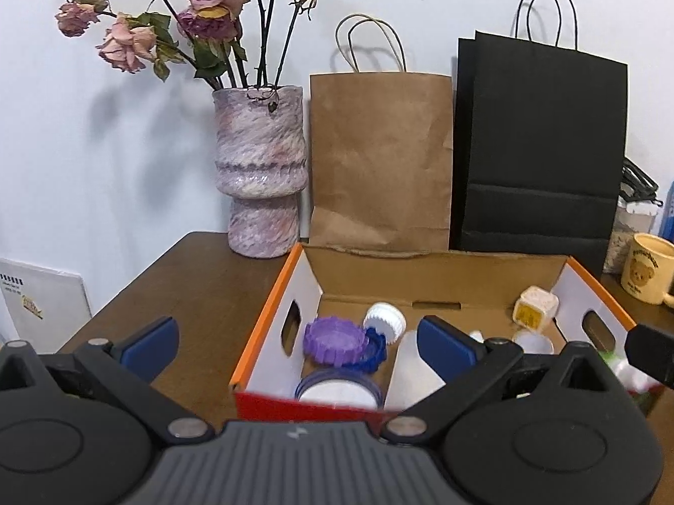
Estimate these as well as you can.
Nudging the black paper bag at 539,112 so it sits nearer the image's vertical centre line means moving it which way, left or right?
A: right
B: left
B

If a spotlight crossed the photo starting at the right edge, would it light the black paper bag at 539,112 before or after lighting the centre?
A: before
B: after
A

